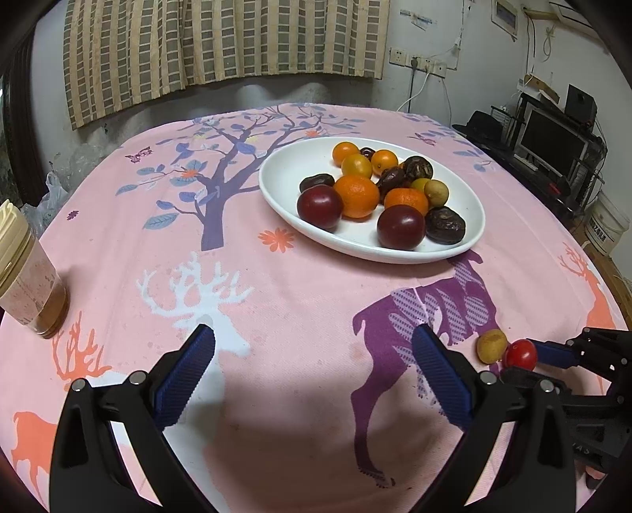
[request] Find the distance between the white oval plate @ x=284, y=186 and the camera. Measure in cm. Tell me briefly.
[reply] Its depth is about 26.1cm.
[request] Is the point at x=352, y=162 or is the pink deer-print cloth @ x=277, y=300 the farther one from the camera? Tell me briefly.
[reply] Probably the point at x=352, y=162.
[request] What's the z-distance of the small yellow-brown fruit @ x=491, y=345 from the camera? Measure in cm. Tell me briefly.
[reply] It's 12.9cm away.
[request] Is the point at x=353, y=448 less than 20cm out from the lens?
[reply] Yes
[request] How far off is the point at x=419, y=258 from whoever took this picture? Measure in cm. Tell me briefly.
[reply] I'd estimate 16.3cm.
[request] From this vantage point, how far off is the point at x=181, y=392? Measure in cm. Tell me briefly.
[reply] Around 7.3cm.
